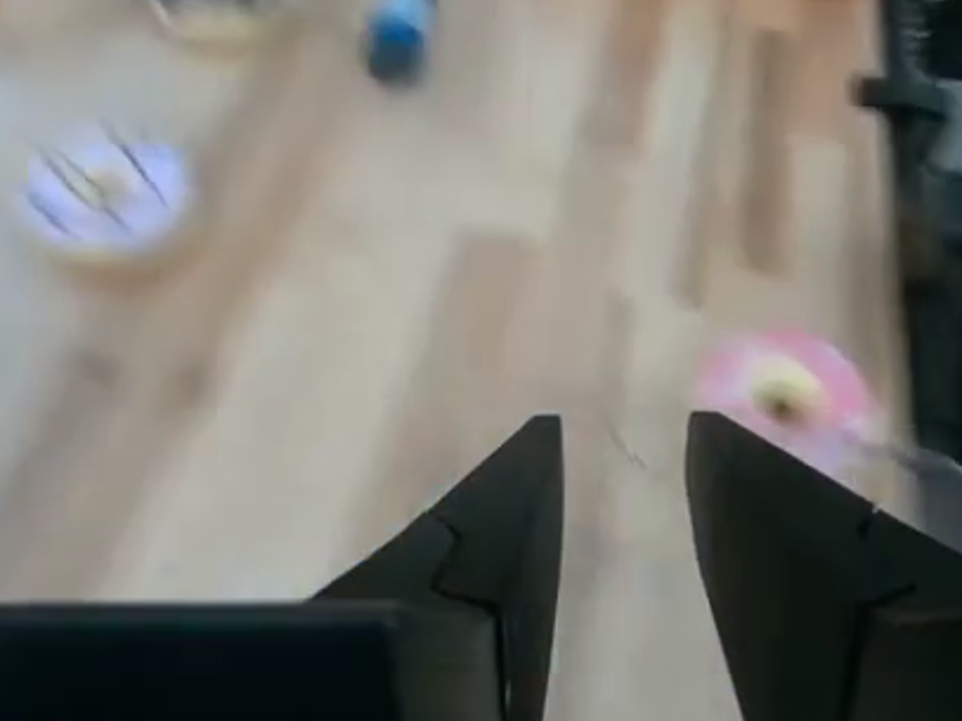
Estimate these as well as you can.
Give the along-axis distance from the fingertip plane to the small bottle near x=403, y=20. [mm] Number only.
396
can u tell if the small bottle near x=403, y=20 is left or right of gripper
left
